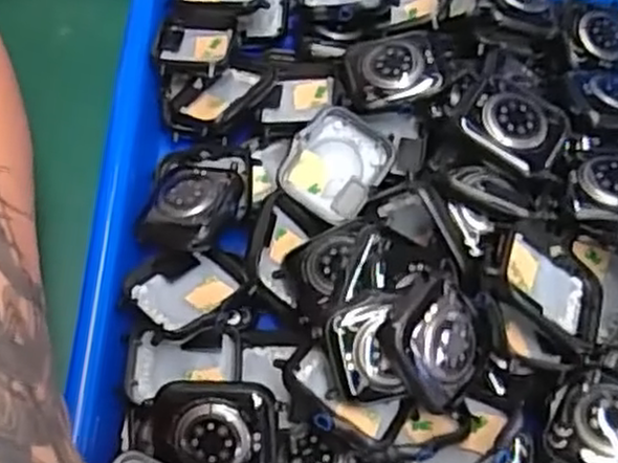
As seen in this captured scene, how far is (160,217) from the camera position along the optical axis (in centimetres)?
30.2

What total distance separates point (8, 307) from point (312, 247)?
0.135 m

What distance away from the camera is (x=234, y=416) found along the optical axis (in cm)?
26.4

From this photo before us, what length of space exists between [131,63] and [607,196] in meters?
0.212

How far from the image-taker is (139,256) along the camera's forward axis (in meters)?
0.302

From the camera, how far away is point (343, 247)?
0.302 meters

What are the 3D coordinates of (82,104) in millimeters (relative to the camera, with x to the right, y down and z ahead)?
(-117, -66, 380)

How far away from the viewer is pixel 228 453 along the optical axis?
262 mm

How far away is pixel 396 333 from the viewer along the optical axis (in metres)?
0.262

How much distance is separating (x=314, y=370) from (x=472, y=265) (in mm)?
73

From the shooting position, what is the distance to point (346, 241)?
11.90 inches

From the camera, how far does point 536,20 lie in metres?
0.355

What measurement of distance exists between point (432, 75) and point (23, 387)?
0.215m

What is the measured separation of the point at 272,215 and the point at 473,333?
8.8cm

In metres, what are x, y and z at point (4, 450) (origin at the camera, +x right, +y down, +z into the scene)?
(-0.070, 0.051, 0.169)

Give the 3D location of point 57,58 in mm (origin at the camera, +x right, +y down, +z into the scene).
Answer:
(-128, -88, 371)

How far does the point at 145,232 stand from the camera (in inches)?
11.89
